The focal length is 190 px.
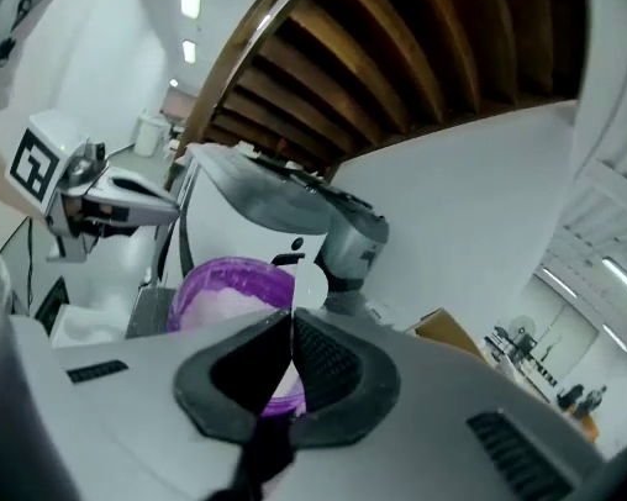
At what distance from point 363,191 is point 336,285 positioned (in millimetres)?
895

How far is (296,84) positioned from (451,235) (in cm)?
141.5

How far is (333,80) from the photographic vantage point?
88.7 centimetres

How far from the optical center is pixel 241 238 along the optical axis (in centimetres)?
46.2

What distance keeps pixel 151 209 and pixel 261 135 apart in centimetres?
166.5

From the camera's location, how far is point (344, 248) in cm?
103.5

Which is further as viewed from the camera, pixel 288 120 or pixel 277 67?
pixel 288 120

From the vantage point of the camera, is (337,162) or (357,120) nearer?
(357,120)

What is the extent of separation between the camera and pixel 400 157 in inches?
51.75

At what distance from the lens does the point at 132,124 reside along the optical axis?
1843 millimetres

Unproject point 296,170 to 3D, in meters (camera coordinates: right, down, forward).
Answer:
(-0.052, -0.256, 0.561)

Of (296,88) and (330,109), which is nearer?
(296,88)

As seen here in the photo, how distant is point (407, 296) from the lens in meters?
1.339

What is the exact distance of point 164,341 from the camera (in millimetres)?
61

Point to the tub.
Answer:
(226,277)

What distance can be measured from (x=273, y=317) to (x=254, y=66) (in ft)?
4.541

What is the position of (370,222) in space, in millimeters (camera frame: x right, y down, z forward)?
(328, -152, 1036)

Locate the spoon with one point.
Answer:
[305, 288]

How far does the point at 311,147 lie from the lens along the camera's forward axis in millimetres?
1595
